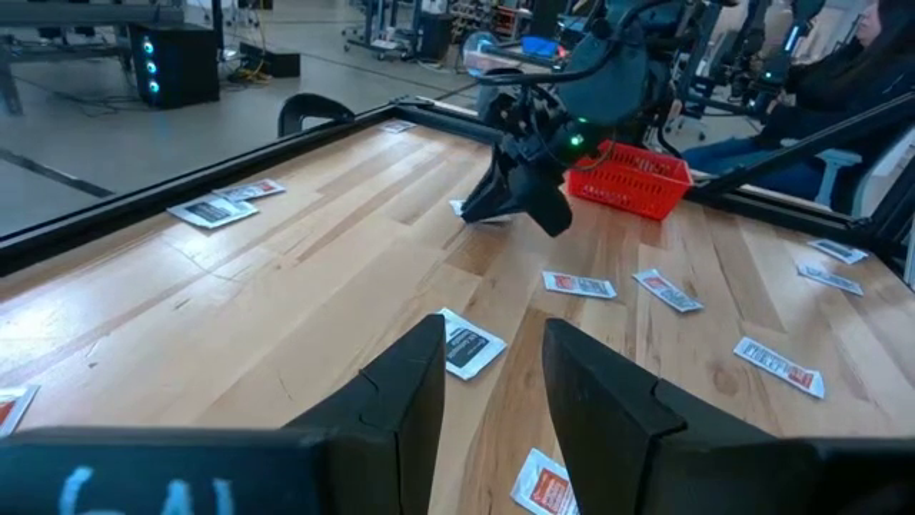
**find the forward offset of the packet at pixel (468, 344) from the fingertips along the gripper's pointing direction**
approx. 19.2 centimeters

